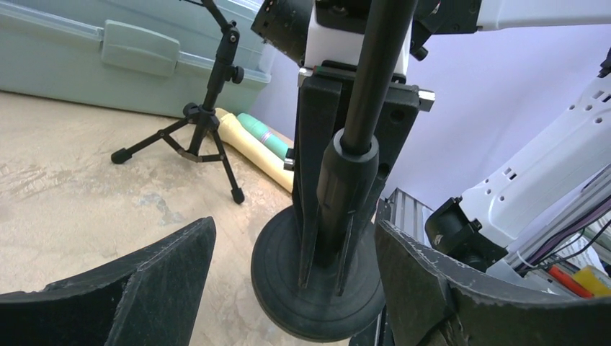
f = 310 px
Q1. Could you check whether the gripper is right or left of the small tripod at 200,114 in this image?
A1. Right

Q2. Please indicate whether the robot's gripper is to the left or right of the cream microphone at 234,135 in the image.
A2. Right

